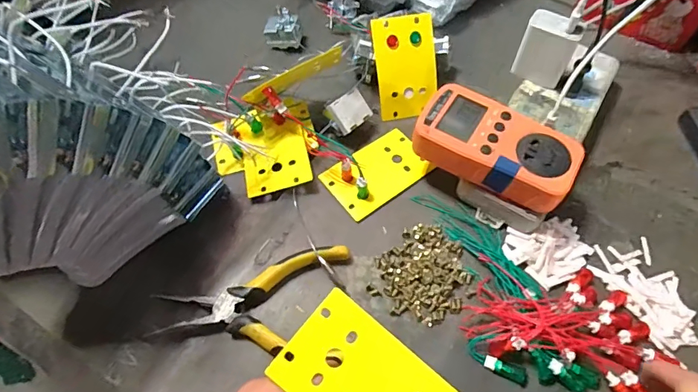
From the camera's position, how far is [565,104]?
1.308 ft

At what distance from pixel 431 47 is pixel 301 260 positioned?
0.241 metres

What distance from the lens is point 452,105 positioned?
35.3 cm

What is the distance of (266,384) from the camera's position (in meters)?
0.230

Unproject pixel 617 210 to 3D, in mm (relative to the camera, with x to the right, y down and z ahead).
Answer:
(243, 14, 377)

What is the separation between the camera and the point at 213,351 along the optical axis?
31.7 cm

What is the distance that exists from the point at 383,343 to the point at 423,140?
17.4 cm

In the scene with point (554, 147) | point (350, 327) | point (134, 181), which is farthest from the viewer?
point (554, 147)

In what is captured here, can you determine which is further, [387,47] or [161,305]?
[387,47]

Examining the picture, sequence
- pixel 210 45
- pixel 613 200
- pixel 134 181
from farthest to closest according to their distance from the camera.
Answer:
pixel 210 45, pixel 613 200, pixel 134 181

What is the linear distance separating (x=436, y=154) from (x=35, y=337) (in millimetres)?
346

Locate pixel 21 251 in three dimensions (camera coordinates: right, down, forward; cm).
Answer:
(-20.0, 3.4, 26.8)

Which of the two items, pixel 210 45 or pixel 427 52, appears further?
pixel 210 45

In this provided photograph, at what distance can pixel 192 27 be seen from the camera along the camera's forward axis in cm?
47.4

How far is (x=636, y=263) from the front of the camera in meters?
0.348

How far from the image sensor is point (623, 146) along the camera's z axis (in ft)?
1.365

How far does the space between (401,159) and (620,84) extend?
0.266 m

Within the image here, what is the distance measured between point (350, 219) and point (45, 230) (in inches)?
8.48

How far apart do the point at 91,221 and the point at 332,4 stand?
0.335 metres

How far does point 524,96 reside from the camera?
0.404m

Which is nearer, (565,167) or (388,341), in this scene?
(388,341)

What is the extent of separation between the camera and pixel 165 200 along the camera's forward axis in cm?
33.3

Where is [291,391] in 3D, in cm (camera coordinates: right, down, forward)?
(-3.1, 10.5, 22.7)
